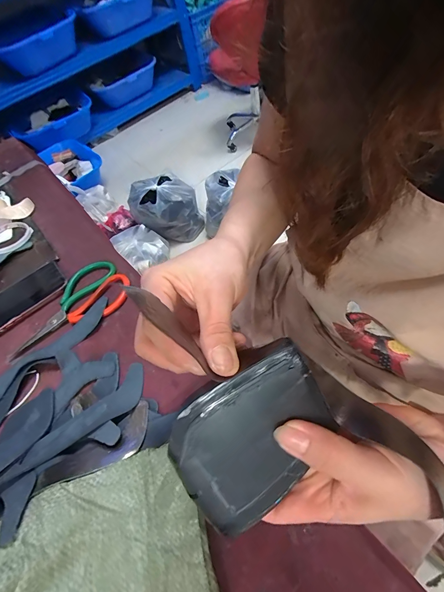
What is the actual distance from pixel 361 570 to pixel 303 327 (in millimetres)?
233

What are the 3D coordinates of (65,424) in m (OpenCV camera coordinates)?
(-0.182, 0.150, 0.343)

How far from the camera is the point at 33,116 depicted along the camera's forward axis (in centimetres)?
195.0

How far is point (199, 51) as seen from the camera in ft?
7.079

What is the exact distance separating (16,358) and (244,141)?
1.694m

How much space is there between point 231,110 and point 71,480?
7.468 feet

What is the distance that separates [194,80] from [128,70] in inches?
20.89

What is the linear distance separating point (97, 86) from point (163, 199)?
1.333 m

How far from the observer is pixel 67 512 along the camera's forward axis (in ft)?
0.912

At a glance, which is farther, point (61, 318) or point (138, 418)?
point (61, 318)

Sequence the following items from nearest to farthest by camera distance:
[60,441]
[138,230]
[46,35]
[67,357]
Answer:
[60,441] < [67,357] < [138,230] < [46,35]

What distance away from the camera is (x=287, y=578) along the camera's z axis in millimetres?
254

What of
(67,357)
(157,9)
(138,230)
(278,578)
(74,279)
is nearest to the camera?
(278,578)

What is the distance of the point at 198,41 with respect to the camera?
2074 mm

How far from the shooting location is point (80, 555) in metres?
0.270

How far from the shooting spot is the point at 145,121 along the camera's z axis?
2131mm

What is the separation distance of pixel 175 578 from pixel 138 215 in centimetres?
126.0

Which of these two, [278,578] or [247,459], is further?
[278,578]

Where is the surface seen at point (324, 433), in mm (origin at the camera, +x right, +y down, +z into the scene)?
(59, 79, 168)

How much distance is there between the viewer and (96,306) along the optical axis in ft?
1.439

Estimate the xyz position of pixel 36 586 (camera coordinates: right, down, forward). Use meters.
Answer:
(-0.159, 0.250, 0.252)

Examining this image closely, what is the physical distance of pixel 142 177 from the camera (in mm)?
2116
